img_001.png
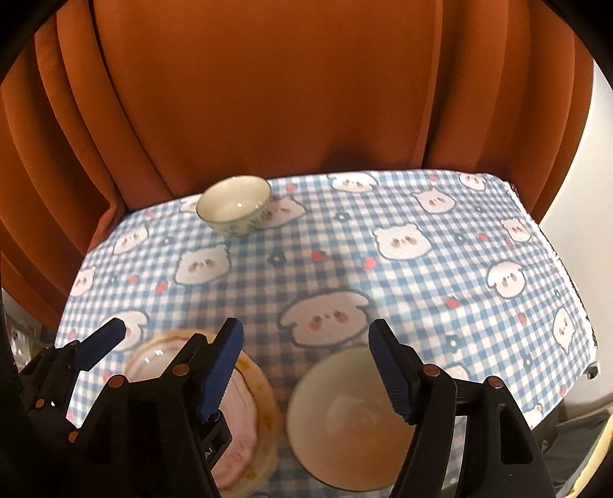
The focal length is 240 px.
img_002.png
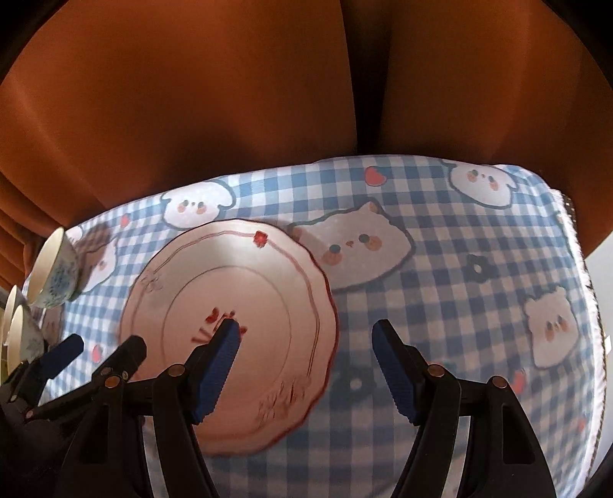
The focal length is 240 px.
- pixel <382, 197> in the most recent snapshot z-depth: 21.2 centimeters.
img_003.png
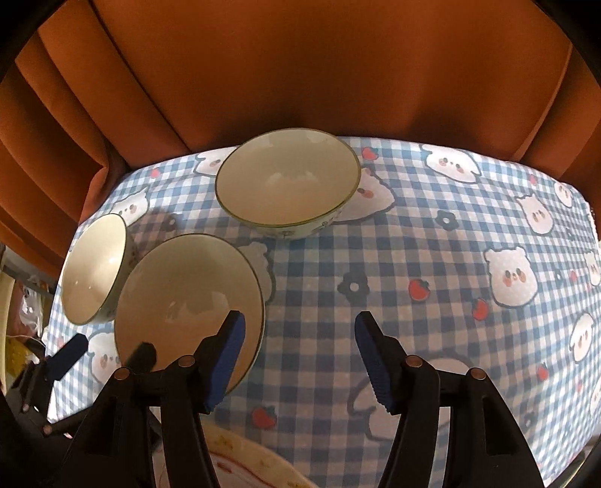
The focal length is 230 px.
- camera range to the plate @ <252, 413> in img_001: 18.0 centimeters.
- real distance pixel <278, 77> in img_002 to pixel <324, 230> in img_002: 14.2 centimeters.
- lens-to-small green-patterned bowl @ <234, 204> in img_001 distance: 39.1 centimeters.
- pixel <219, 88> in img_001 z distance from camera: 30.3 centimeters.
